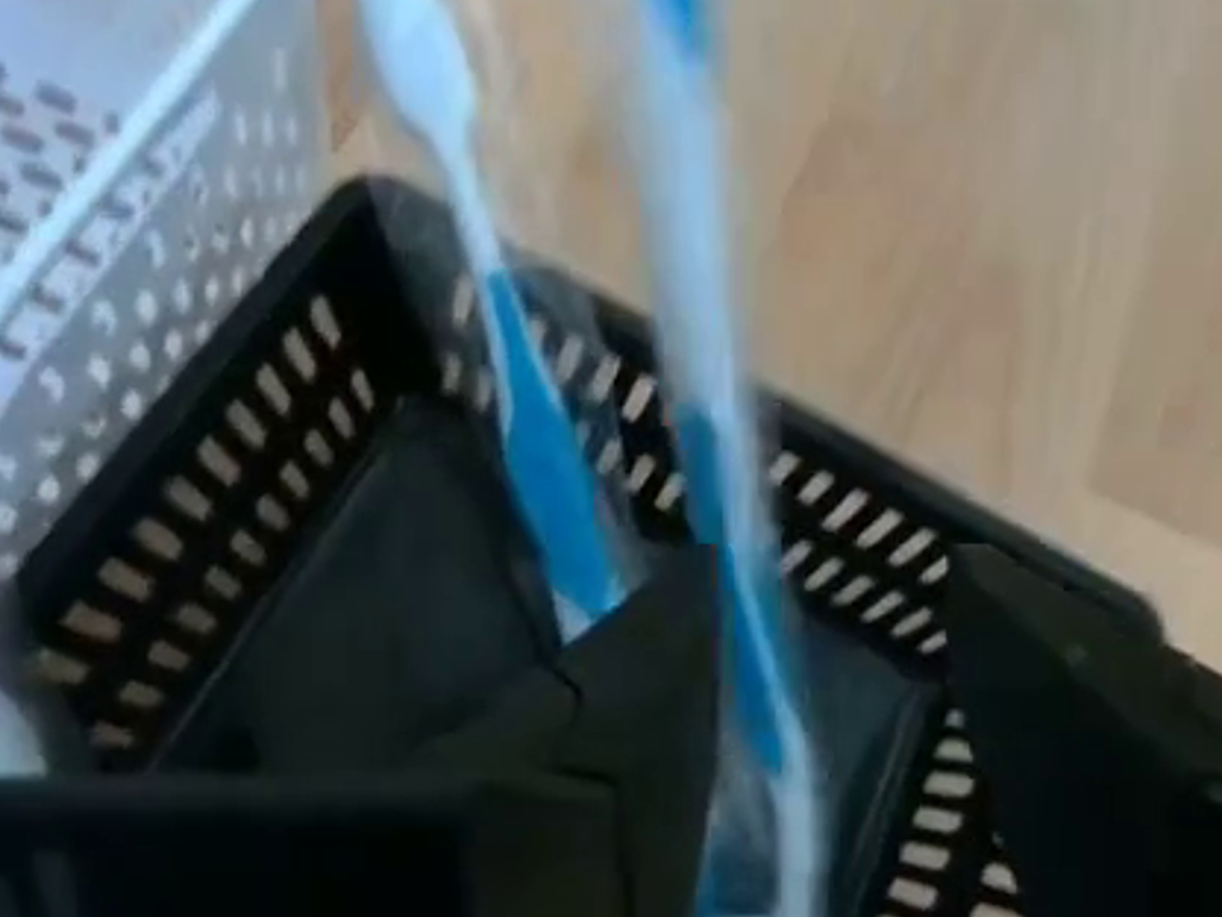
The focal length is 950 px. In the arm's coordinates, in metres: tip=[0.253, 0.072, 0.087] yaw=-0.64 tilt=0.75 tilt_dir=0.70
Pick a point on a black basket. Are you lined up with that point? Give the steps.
Black basket: pixel (239, 562)
Spot straight below the gripper: (696, 666)
Offset right in the picture ~ -0.083 m
Offset up in the picture ~ 0.011 m
Picture right, in the arm's axes = (cos(yaw), sin(yaw)) = (cos(-0.64), sin(-0.64)) = (0.802, -0.597)
Picture up, in the arm's axes = (-sin(yaw), cos(yaw)) = (0.597, 0.802)
Move = offset right * picture right + offset up * picture up = -0.083 * (0.802, -0.597) + 0.011 * (0.597, 0.802) = (-0.060, 0.058) m
Goal = tip + move = (0.253, 0.072) + (-0.060, 0.058) = (0.193, 0.130) m
Distance to move = sqrt((-0.060)**2 + 0.058**2) = 0.083 m
Lined up (within 0.02 m)? 0.083 >= 0.02, so no
